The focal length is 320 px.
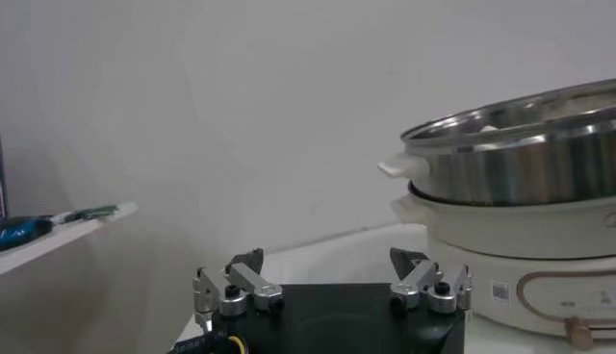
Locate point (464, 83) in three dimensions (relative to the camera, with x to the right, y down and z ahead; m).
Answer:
(0.323, -0.204, 0.662)

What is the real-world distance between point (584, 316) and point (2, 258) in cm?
63.2

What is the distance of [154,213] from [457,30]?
77.8 centimetres

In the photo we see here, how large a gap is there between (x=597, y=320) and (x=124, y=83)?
0.842 m

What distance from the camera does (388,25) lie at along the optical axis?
0.642m

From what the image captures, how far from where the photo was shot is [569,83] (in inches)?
25.77

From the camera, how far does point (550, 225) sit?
27.9 centimetres

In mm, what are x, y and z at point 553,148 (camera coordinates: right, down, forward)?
(202, -26, 260)

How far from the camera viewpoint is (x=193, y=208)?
0.738 meters

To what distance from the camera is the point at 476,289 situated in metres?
0.341

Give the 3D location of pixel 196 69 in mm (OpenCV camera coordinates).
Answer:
(-244, -235, 672)

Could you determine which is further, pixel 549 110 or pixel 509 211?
pixel 549 110

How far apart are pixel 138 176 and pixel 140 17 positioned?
0.340 metres

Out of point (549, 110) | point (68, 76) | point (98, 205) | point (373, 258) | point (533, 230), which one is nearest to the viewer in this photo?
point (533, 230)

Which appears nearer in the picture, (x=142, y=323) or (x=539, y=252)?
(x=539, y=252)

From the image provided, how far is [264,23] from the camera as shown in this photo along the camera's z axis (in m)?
0.648

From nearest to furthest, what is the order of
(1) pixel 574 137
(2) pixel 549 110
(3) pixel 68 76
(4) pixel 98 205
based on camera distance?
(1) pixel 574 137, (2) pixel 549 110, (3) pixel 68 76, (4) pixel 98 205

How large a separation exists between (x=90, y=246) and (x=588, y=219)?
92.8 centimetres

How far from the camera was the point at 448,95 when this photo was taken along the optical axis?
0.669m

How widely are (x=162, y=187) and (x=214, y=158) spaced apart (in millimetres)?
143

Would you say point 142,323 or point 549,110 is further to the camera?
point 142,323

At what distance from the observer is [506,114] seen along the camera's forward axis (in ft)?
1.644

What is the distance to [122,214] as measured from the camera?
22.33 inches
